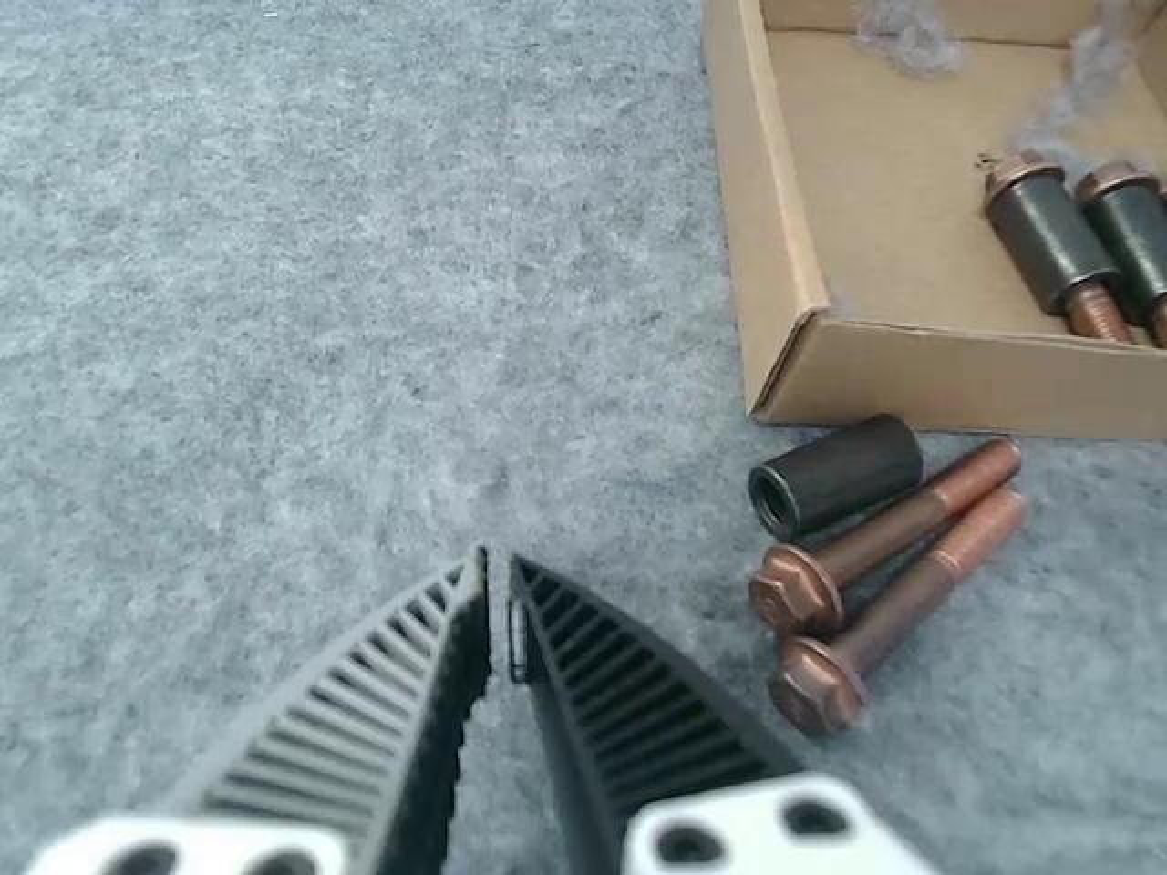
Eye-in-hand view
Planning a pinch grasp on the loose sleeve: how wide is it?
0.018 meters wide.

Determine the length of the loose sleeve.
Roughly 0.038 meters.

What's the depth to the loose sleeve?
Its depth is about 0.173 meters.

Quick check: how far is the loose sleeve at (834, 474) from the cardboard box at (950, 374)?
I get 0.035 meters.

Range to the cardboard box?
Close to 0.179 meters.

